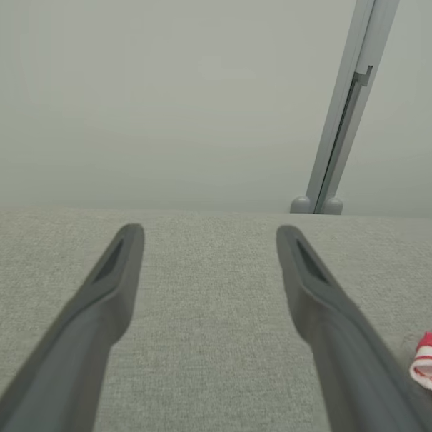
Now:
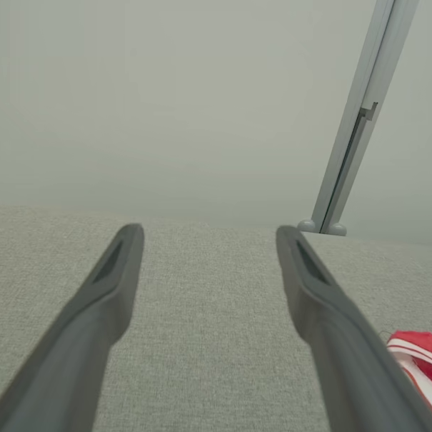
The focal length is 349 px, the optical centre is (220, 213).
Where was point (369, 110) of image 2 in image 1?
[364, 74]
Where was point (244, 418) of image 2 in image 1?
out of view
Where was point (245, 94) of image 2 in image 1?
[229, 64]
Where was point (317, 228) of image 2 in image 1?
[312, 204]
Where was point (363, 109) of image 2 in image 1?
[357, 74]
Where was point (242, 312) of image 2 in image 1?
[245, 322]
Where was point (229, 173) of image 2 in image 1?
[217, 152]
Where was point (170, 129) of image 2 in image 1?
[148, 108]
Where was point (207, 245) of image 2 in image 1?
[199, 241]
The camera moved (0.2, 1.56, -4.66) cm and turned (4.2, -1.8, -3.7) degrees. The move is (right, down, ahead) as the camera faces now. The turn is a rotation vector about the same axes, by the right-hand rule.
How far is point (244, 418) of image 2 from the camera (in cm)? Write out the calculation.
Match in image 1: out of view, so can't triangulate
Estimated depth ≈ 21.1 cm
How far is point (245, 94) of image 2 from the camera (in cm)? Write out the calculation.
Match in image 1: (229, 64)
Lens distortion: small
Corrected for the turn = (229, 64) rotated by (-4.2, 1.8, 3.7) degrees = (248, 94)
Parallax in x = 248 − 245 = 3 px, too small to triangulate
Estimated depth ≈ 63.1 cm
